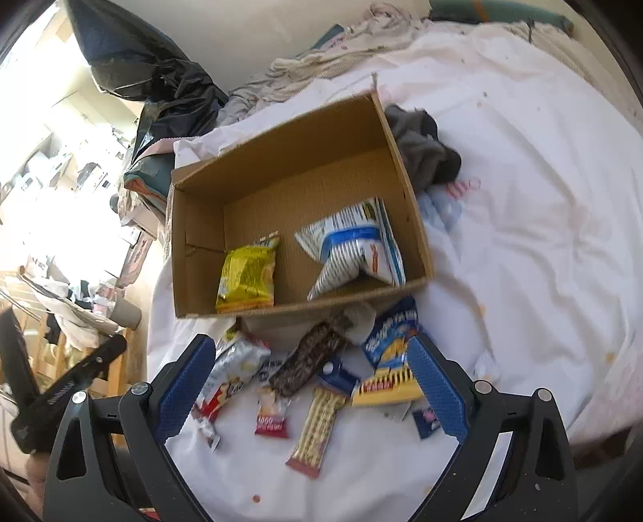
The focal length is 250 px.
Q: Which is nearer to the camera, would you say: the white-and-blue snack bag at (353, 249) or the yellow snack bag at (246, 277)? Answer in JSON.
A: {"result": "white-and-blue snack bag"}
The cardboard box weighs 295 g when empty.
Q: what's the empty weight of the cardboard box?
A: 295 g
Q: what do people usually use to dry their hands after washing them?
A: a towel
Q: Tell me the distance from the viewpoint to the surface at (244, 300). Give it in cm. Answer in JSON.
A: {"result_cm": 28.4}
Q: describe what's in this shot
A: A gripper with blue pads is over a white sheet with scattered snack packets and an open cardboard box holding two more.
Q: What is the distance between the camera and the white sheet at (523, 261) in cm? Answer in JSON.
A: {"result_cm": 19.4}
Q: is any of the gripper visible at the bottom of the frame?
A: Yes, its black jaws with blue pads are in view.
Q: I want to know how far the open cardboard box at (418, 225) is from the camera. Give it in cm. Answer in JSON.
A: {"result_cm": 17.5}
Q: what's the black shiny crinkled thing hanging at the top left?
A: looks like a black plastic bag
